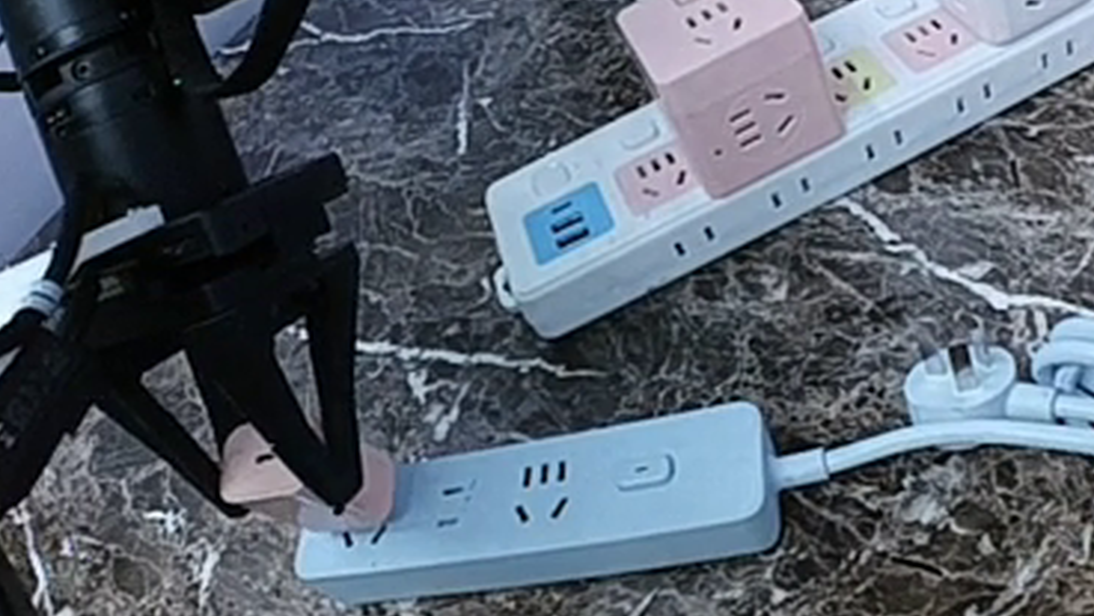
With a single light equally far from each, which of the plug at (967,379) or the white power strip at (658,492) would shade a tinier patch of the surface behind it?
the plug

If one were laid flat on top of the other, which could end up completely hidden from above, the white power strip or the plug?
the plug

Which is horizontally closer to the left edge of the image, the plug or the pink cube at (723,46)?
the pink cube

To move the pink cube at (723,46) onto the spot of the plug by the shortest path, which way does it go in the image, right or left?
right

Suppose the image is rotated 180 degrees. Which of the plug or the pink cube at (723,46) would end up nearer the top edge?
the plug

